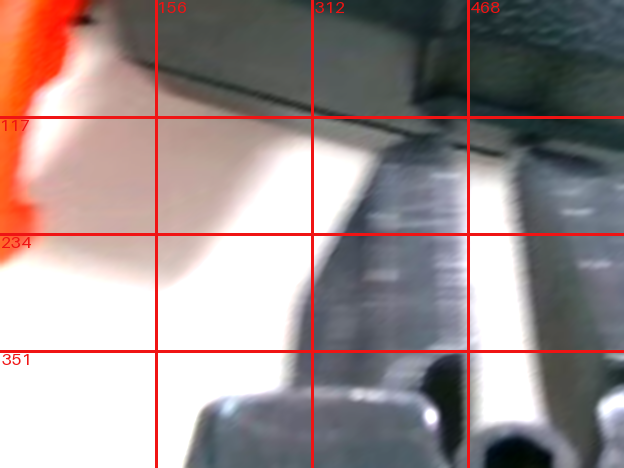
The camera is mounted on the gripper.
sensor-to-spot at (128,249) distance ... 0.135 meters
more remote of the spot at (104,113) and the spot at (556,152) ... the spot at (104,113)
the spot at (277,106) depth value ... 0.123 meters
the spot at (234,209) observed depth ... 0.136 meters
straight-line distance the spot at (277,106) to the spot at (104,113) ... 0.032 meters
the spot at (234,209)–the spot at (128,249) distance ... 0.017 meters
